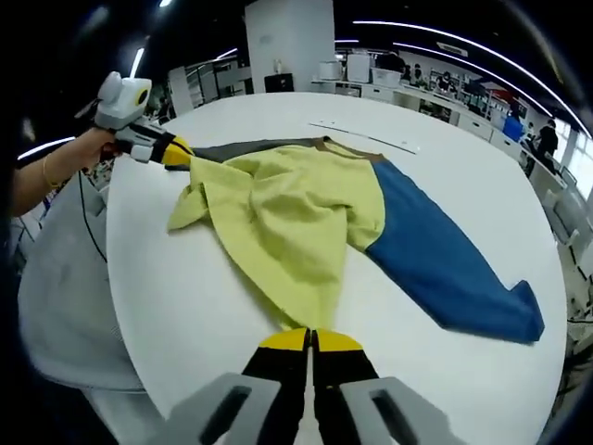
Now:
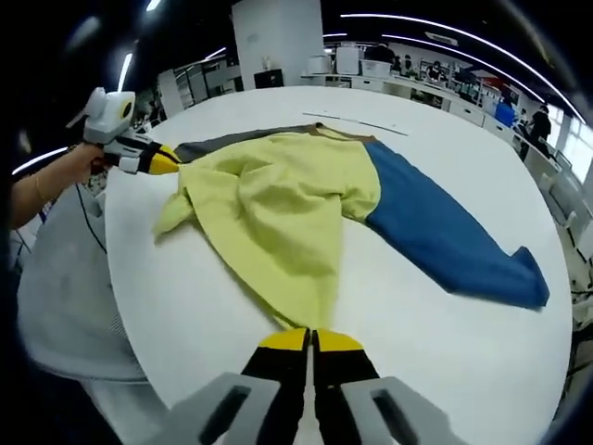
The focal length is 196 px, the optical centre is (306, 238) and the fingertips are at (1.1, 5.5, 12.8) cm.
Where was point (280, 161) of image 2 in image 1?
[289, 172]
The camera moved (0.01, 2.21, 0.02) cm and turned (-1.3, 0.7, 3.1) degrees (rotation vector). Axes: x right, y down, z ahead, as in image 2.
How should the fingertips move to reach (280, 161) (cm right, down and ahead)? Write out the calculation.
Same point in image 1: (289, 172)
Lens distortion: too large to triangulate
Depth by eye ≈ 23.9 cm
Right of the camera ≈ -3.4 cm
Down from the camera ≈ -9.9 cm
From the fingertips = (right, down, depth) − fingertips = (-3.4, -9.9, 23.9) − (1.1, 5.5, 12.8) = (-4.5, -15.4, 11.1) cm
Between the fingers? no
